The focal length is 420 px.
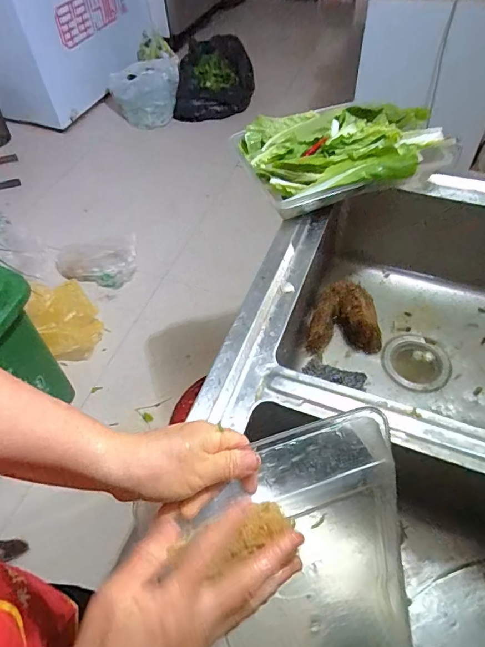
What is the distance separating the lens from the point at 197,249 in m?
1.709

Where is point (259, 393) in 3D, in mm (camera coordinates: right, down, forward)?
(21, 83, 501)

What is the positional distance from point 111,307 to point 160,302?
0.573 feet

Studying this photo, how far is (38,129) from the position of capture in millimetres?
2172

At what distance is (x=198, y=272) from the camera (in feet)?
5.392

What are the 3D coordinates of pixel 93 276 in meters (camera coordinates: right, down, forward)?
(-0.554, -0.174, 1.571)

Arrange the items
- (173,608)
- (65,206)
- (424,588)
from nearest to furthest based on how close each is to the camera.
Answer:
1. (173,608)
2. (424,588)
3. (65,206)

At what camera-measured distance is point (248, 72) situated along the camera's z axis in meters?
2.238

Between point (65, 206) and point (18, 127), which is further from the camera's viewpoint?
point (18, 127)

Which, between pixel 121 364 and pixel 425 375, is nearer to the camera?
pixel 425 375

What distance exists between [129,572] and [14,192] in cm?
204.2

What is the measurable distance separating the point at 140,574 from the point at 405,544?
435 mm

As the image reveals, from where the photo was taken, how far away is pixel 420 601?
1.762 feet

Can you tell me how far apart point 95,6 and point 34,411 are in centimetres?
244.2

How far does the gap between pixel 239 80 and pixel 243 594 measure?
95.64 inches

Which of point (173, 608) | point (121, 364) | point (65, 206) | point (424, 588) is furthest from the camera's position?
point (65, 206)

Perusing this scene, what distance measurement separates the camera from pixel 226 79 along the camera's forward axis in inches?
87.29

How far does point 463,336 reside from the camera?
2.466ft

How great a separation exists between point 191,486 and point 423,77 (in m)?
1.684

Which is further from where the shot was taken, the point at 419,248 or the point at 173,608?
the point at 419,248

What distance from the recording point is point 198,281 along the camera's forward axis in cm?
161.8

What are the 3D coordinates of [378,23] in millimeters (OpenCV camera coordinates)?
(455, -1007, 1415)

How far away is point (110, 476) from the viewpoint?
11.67 inches
